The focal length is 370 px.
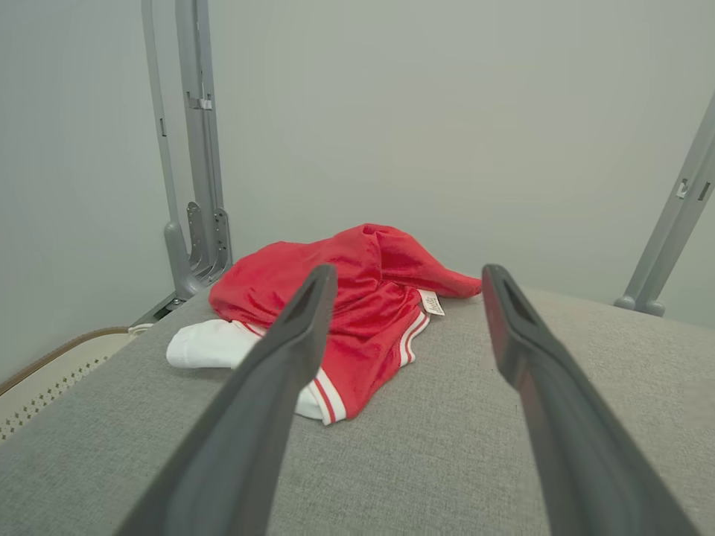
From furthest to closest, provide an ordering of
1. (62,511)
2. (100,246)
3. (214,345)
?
(100,246), (214,345), (62,511)

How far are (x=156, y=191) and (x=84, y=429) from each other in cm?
61.5

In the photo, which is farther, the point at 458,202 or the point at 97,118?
the point at 458,202

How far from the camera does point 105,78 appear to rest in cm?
61.1

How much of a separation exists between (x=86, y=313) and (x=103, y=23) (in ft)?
1.57

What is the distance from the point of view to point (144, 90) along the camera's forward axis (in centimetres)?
69.4

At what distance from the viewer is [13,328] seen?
1.836 ft

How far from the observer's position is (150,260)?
0.81 metres

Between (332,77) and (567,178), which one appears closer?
(567,178)

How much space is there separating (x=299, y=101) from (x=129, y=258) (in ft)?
1.51

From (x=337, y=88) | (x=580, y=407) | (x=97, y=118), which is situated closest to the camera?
(x=580, y=407)

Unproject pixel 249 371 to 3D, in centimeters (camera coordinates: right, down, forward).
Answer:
(-2.0, 1.9, 7.1)

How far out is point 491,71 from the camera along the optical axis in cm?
62.9

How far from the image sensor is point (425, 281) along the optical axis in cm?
38.0

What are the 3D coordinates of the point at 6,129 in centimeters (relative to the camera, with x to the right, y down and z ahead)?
(-45.6, -18.0, 49.3)

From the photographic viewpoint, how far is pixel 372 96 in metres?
0.72

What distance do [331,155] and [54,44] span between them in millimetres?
467

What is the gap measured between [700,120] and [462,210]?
445 mm

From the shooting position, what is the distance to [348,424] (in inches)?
10.69

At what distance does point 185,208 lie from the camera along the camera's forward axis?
902mm

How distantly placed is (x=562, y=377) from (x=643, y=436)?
11.34 inches

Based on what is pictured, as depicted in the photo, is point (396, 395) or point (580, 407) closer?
point (580, 407)

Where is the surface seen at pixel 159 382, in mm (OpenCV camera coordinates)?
(-158, 92, 311)
